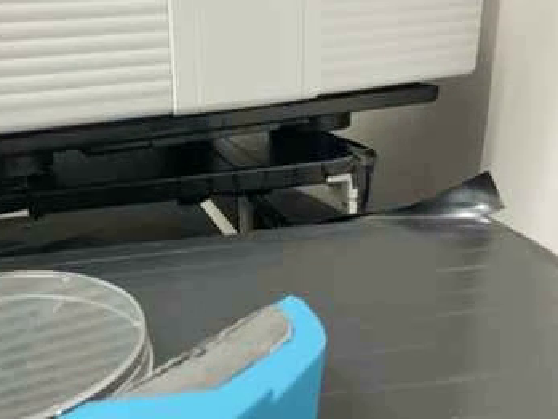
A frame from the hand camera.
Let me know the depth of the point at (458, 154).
about 47.1cm
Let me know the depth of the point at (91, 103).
about 32.4cm
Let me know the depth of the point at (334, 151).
about 42.1cm
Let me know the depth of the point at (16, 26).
about 30.2cm
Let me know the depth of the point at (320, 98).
about 38.8cm
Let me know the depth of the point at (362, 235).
about 29.7cm
